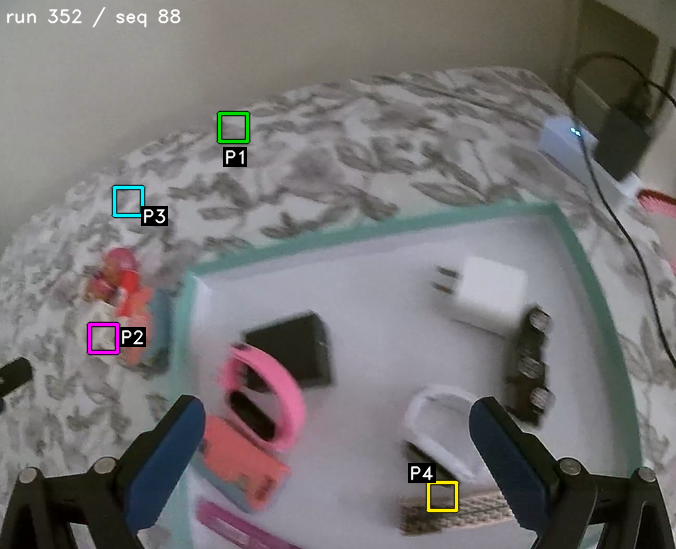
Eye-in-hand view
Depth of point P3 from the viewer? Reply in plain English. Roughly 0.373 m from the viewpoint.
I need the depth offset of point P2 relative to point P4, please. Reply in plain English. About 0.090 m.
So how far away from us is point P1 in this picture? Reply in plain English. Point P1 sits about 0.391 m away.
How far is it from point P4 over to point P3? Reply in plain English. About 0.483 m, straight-line.
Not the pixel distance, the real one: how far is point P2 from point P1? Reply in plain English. 0.312 m or so.
